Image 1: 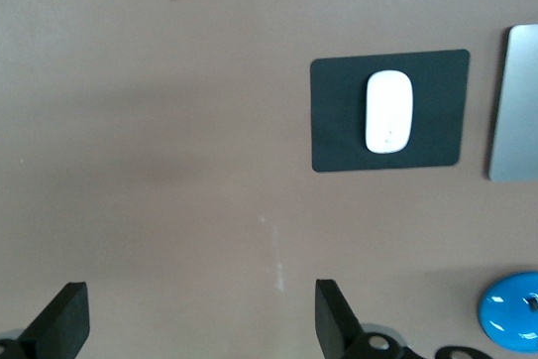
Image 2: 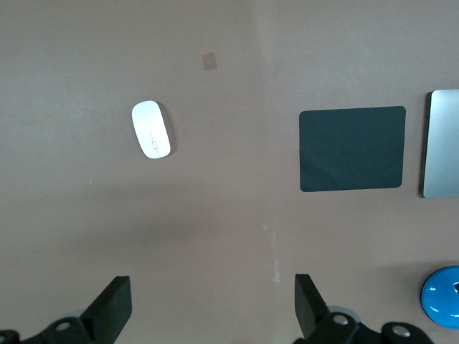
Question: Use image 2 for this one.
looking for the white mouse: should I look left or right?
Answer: left

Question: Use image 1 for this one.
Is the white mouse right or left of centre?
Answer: right

